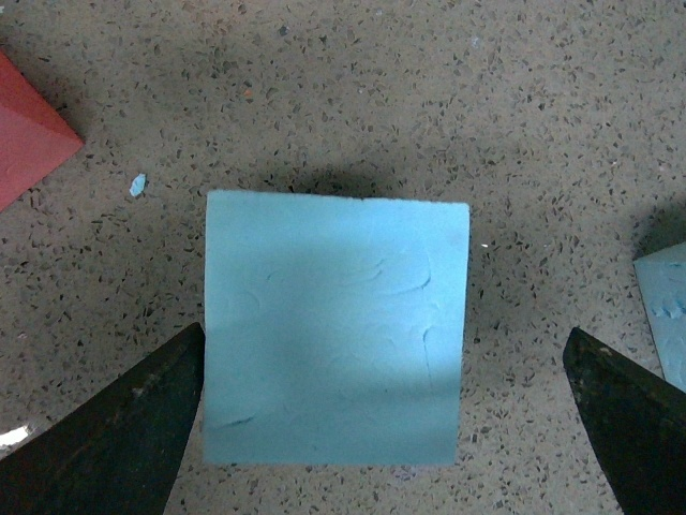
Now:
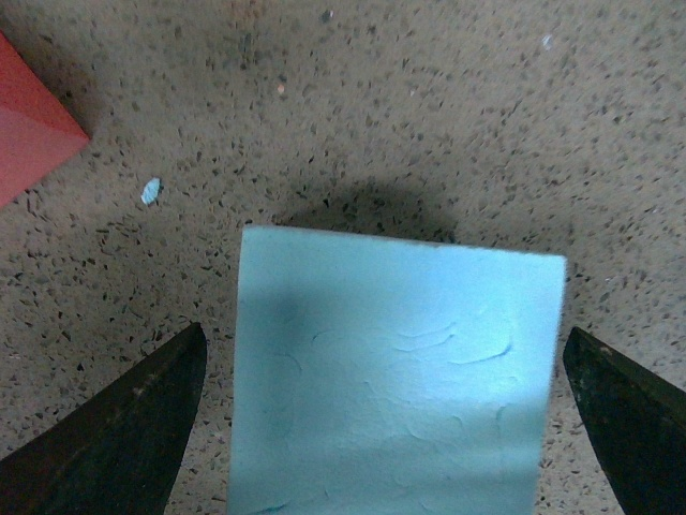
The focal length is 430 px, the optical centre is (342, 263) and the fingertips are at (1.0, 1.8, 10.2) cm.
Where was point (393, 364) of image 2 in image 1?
[334, 296]
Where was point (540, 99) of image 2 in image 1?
[473, 91]
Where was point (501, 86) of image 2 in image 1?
[437, 82]
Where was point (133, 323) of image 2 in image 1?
[126, 302]
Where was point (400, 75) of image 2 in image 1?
[349, 77]
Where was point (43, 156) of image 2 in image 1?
[44, 157]
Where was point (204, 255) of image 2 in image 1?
[186, 239]
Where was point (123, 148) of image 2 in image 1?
[113, 150]
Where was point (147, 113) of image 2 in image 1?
[132, 118]
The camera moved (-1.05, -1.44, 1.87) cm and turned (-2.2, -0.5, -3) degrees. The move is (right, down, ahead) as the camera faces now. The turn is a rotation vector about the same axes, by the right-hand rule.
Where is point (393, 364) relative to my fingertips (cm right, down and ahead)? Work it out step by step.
In image 1: (334, 296)
Lens distortion: small
Without the rotation = (334, 296) rotated by (2.2, 0.5, 3) degrees = (336, 279)
Shift in y = 279 − 364 = -85 px
Pixels from centre = 279 − 263 = 16 px
Depth = (focal length × move down − pixels from centre × move ahead) ÷ shift = (430 × (-1.44) − 16 × 1.87) ÷ (-85) = (-619.2 − 29.92) ÷ (-85) = -649.12 ÷ (-85) = 7.6 cm
Right of the camera = (x − centre x) × depth ÷ focal length = (393 − 342) × 7.6 ÷ 430 = 0.9 cm
Down from the camera = (y − centre y) × depth ÷ focal length = (364 − 263) × 7.6 ÷ 430 = 1.8 cm
From the fingertips = (right, down, depth) − fingertips = (0.9, 1.8, 7.6) − (1.0, 1.8, 10.2) = (-0.1, 0.0, -2.6) cm
Between the fingers? maybe
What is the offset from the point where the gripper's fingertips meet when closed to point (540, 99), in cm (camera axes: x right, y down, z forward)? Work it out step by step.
In image 1: (473, 91)
Lens distortion: small
Without the rotation = (473, 91) rotated by (2.2, 0.5, 3) degrees = (489, 78)
Shift in x = 489 − 540 = -51 px
Pixels from centre = 489 − 342 = 147 px
Depth = (focal length × move right − pixels from centre × move ahead) ÷ shift = (430 × (-1.05) − 147 × 1.87) ÷ (-51) = (-451.5 − 274.89) ÷ (-51) = -726.39 ÷ (-51) = 14.2 cm
Right of the camera = (x − centre x) × depth ÷ focal length = (540 − 342) × 14.2 ÷ 430 = 6.5 cm
Down from the camera = (y − centre y) × depth ÷ focal length = (99 − 263) × 14.2 ÷ 430 = -5.4 cm
From the fingertips = (right, down, depth) − fingertips = (6.5, -5.4, 14.2) − (1.0, 1.8, 10.2) = (5.5, -7.2, 4.0) cm
Between the fingers? no
